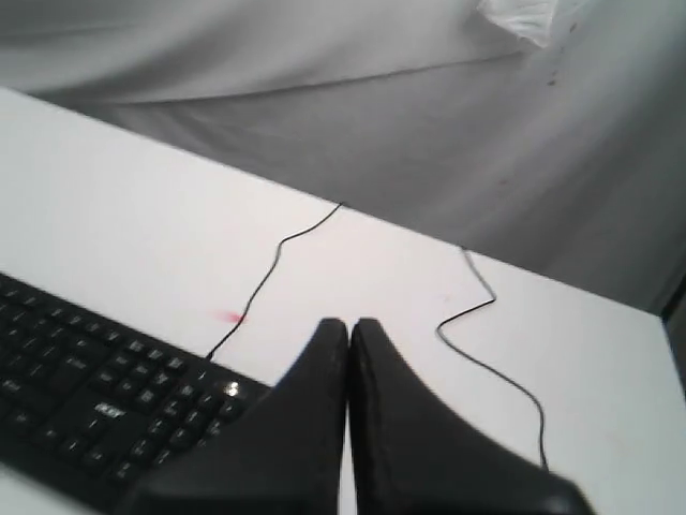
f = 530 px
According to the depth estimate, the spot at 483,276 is 68.9 centimetres from the camera.
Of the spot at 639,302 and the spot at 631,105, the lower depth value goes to the spot at 631,105.
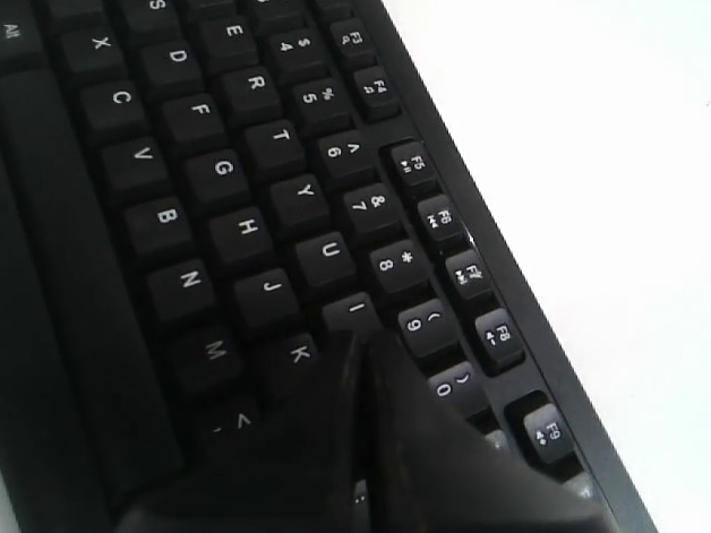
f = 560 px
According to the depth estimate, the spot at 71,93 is 15.5 centimetres from the camera.
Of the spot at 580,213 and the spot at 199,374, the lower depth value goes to the spot at 199,374.
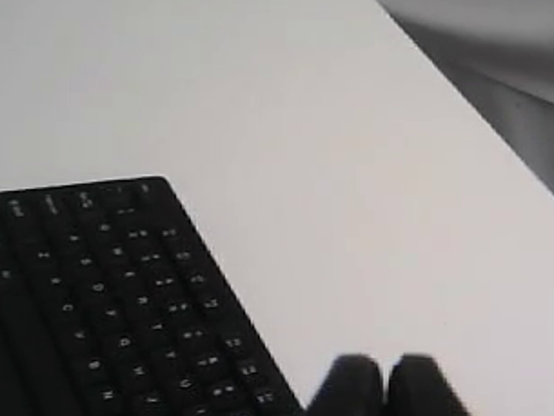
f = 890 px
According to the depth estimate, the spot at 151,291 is 49.7 centimetres from the camera.
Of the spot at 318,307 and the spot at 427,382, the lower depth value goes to the spot at 427,382.
